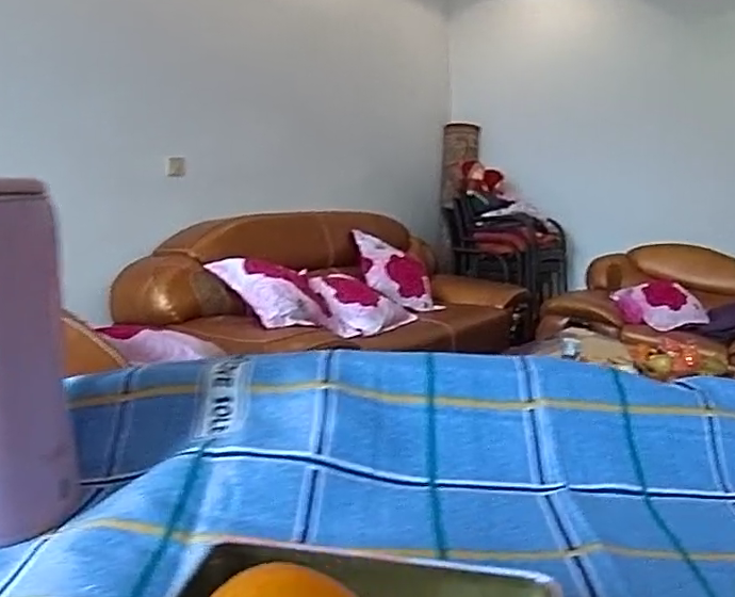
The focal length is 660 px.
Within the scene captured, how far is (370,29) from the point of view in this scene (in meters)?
3.905

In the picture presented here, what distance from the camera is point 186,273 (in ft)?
8.063

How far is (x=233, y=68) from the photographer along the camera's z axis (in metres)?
3.033

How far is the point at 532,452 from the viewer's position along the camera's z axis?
0.446m

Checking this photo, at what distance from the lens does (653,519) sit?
38.6cm

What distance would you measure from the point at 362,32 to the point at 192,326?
8.061ft

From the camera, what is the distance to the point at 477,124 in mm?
4663

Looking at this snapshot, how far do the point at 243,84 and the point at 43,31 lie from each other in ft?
3.566

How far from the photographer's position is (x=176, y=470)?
15.37 inches

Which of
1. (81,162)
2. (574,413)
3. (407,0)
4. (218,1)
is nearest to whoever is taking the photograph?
(574,413)

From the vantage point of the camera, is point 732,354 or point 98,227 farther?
point 732,354

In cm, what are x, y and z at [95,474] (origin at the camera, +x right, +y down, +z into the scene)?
(-19.4, 12.0, 42.2)

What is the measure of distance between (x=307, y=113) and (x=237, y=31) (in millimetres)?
631

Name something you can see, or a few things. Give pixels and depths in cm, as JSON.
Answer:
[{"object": "tin tray", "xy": [450, 591], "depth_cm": 24.9}]

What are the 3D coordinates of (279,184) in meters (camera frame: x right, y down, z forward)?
(-0.435, -0.596, 3.325)

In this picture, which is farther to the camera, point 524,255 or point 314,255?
point 524,255

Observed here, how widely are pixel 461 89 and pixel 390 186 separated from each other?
45.91 inches

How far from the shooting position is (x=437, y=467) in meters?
0.430
